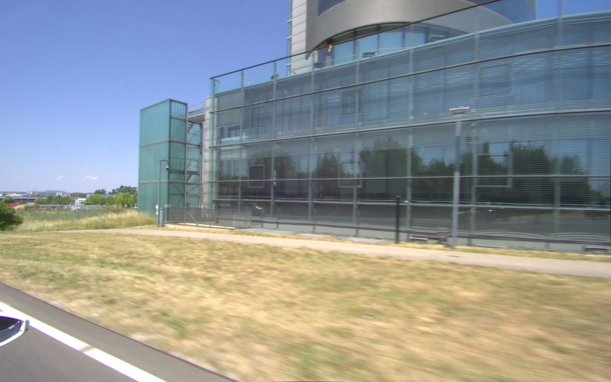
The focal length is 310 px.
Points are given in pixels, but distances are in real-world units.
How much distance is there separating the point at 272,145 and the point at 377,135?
250 inches

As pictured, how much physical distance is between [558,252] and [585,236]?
6.38ft

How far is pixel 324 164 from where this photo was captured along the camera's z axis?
52.6ft

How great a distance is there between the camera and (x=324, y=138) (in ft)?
54.8

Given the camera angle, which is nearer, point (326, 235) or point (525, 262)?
point (525, 262)

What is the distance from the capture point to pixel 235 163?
786 inches

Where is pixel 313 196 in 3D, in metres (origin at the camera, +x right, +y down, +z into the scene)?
(0.41, -0.03, 17.11)

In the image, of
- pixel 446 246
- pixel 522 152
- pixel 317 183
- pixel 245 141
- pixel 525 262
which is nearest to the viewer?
pixel 525 262

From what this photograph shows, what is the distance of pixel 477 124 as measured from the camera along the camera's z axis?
12.8m

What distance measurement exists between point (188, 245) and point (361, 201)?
824cm

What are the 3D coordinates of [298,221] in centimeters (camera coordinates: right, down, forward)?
(-42, 123, 1646)

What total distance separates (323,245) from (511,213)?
761 centimetres

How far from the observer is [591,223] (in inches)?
448

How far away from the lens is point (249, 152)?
19608 mm

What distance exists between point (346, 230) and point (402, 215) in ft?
9.72

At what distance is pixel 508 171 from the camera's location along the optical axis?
12016 millimetres

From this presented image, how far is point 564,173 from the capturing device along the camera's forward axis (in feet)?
36.8

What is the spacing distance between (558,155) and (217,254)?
12030 mm

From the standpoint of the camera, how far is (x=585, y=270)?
7486mm

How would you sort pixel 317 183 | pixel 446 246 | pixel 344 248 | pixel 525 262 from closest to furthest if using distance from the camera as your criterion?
pixel 525 262, pixel 344 248, pixel 446 246, pixel 317 183

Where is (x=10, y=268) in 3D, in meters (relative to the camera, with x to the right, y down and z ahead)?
(-6.48, 1.50, 6.84)

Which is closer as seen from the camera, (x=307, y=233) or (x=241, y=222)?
(x=307, y=233)

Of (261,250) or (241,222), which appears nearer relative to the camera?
(261,250)
